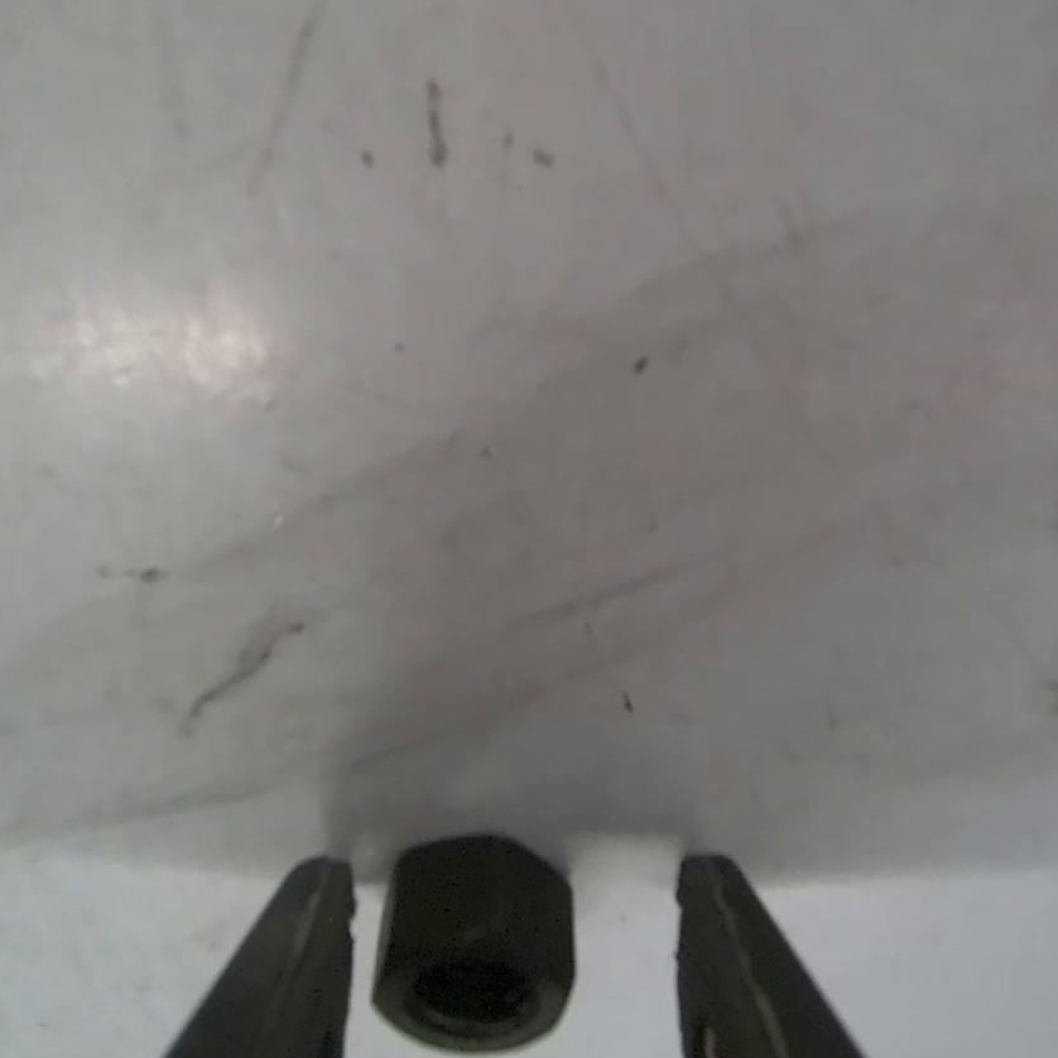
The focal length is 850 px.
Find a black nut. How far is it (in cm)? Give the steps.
Position in the image: (472, 955)
Edges: (463, 1052), (496, 836)
Size in the image = √((496 − 463)² + (1052 − 836)²) = 219 px
Real size ≈ 2.5 cm
Depth = focal length × real size / size in the image = 850 × 2.5 / 219 = 9.7 cm
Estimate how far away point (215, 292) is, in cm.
6.6
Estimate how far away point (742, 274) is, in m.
0.07
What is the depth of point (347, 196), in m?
0.06
